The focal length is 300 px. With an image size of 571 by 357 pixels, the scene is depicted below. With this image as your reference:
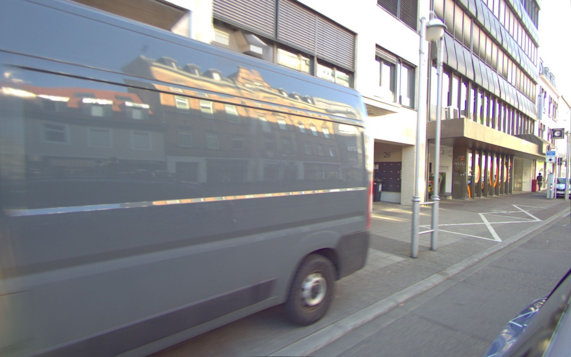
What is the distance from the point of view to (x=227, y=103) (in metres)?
2.18

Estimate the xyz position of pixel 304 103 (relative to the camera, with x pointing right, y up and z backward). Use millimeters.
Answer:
(209, 646, -2750)

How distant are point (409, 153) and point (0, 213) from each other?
44.3 feet

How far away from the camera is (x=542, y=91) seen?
2816 cm

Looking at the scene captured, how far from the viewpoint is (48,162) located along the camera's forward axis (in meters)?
1.49

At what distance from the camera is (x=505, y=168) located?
21.9 metres

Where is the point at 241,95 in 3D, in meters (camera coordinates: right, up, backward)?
(-0.31, 0.59, -2.29)

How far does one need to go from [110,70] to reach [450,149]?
19267 mm

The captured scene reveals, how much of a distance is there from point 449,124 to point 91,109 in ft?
45.5

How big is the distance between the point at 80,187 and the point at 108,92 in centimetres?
54

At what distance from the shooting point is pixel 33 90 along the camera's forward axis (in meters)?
1.45

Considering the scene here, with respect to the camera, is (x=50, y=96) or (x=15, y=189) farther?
(x=50, y=96)

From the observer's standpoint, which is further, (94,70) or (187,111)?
(187,111)

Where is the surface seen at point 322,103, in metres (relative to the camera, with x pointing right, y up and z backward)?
(0.40, 0.68, -2.90)

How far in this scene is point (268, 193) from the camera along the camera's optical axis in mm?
2421

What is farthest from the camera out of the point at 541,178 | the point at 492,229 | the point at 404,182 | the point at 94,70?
the point at 541,178

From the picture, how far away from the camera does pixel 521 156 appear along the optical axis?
1061 inches

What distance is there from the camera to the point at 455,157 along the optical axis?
17.3m

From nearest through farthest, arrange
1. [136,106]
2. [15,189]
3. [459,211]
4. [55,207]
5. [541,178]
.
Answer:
[15,189]
[55,207]
[136,106]
[459,211]
[541,178]

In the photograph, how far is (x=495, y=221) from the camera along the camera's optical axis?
9.29 m

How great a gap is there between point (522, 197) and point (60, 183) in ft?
75.9

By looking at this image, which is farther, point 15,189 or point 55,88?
point 55,88

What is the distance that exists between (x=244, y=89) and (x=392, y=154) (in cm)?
1306
